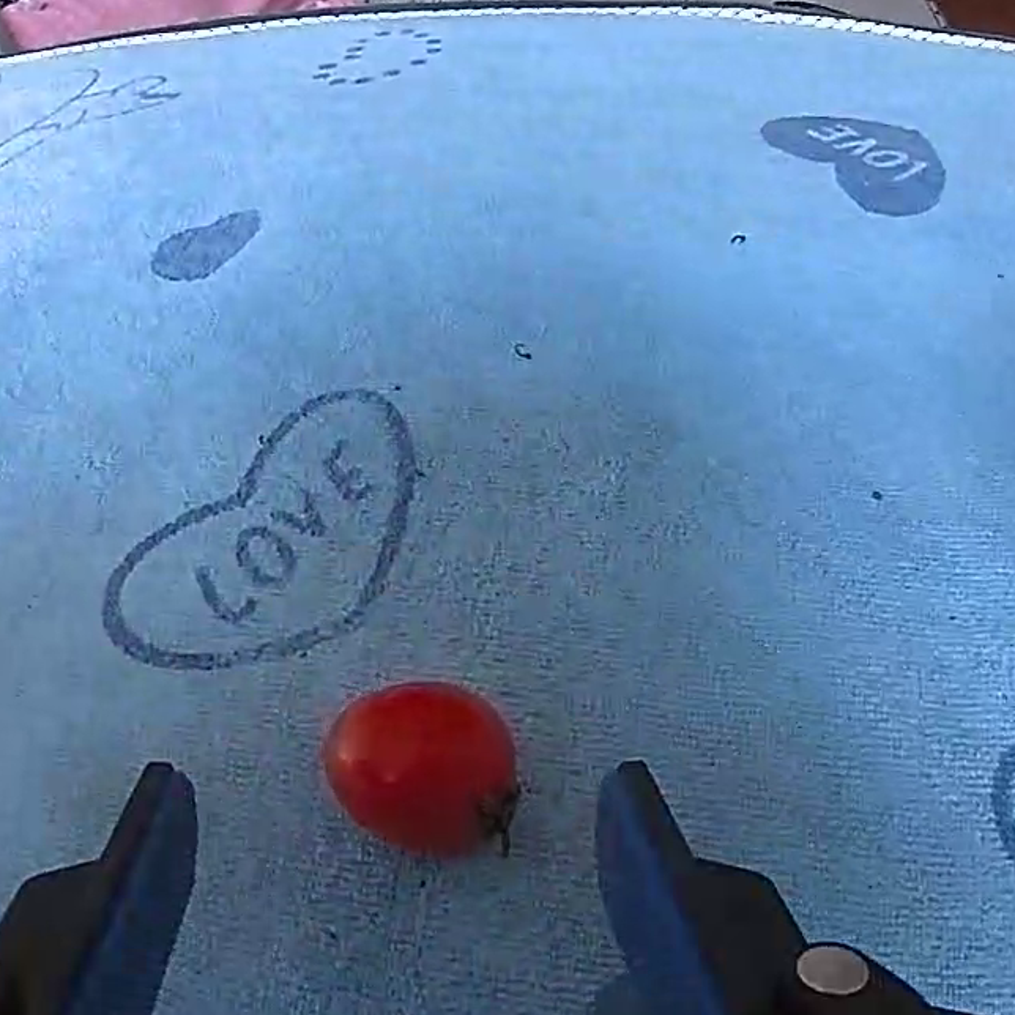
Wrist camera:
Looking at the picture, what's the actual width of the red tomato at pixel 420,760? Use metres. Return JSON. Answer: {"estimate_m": 0.028}
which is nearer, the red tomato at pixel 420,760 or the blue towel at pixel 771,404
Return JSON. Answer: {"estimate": "red tomato"}
